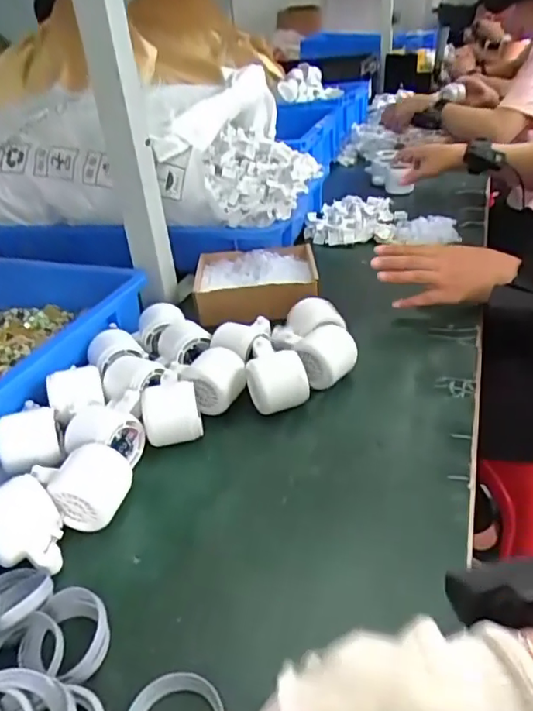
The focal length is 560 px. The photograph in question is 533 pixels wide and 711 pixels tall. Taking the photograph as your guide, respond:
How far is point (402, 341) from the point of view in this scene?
2.277 ft

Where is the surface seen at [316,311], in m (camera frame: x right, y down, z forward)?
(0.058, -0.051, 0.645)

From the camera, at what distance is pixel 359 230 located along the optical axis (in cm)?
99.7

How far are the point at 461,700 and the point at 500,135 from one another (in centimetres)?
147.0

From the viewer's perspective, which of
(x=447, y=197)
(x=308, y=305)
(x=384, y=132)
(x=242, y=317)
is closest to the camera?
(x=308, y=305)

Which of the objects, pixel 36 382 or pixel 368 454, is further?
pixel 36 382

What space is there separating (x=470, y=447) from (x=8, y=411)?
0.444 m

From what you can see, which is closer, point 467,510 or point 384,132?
point 467,510

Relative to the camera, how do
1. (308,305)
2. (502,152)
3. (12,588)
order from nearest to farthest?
(12,588) → (308,305) → (502,152)

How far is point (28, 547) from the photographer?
434 mm

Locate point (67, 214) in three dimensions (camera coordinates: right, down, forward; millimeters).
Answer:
(-323, -230, 907)

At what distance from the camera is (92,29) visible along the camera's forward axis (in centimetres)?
63.3

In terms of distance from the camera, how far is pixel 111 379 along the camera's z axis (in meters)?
0.592

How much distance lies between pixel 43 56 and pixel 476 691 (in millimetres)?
1737

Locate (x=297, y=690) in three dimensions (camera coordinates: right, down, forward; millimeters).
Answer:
(15, 162, 270)

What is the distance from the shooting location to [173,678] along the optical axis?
1.151 ft

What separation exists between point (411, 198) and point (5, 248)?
0.795 m

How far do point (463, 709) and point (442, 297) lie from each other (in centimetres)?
54.0

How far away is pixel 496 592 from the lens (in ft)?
1.024

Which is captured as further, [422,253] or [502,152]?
[502,152]

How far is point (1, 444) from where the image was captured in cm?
51.5

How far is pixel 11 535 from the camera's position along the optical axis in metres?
0.434

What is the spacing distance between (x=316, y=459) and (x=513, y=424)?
1.262ft
